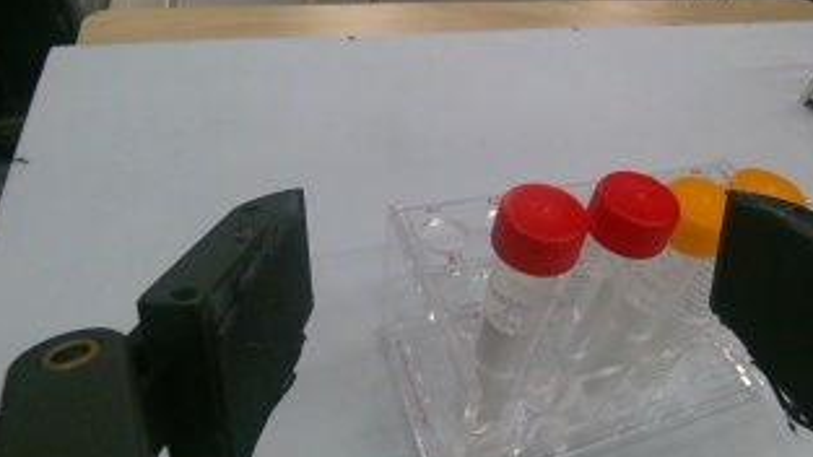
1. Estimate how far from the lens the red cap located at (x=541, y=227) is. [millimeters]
around 124mm
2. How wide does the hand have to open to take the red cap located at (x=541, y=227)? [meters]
around 0.019m
